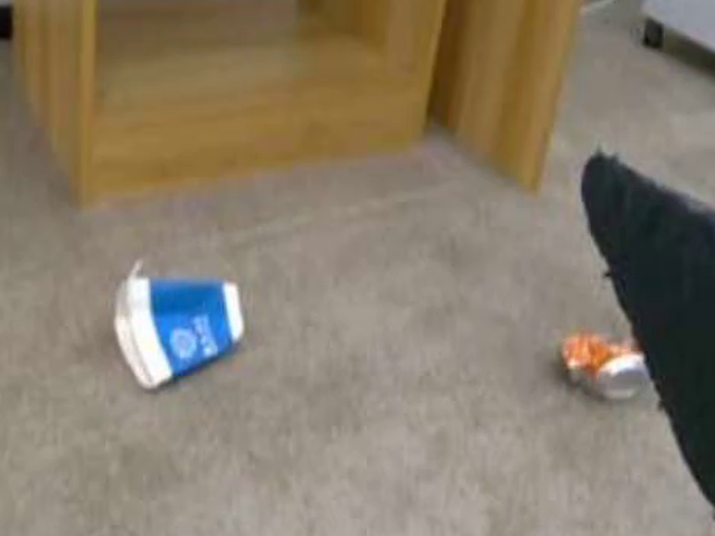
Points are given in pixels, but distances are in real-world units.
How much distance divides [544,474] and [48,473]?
46.5cm

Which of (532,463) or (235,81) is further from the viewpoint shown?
(235,81)

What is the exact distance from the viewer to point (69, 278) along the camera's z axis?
808 millimetres

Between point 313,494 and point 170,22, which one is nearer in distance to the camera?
point 313,494

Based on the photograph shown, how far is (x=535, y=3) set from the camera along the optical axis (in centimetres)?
112.1

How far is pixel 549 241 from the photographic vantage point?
1099mm

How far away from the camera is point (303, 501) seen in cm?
67.7

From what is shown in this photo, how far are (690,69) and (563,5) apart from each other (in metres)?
0.84

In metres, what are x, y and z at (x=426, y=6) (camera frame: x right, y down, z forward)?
(0.100, -0.300, 1.160)

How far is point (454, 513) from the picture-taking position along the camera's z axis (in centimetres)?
71.0

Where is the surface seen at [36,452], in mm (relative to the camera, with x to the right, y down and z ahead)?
(-285, 125, 635)

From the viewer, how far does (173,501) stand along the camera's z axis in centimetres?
64.0

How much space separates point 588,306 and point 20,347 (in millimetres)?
679

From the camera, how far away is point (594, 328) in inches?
37.99

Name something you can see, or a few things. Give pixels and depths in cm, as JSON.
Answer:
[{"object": "blue-white paper cup", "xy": [181, 331], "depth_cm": 73.2}, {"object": "crushed can", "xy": [603, 365], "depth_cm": 84.0}]

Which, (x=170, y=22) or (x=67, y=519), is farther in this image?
(x=170, y=22)

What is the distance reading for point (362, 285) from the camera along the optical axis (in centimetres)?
92.9

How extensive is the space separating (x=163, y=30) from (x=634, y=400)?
2.514 ft
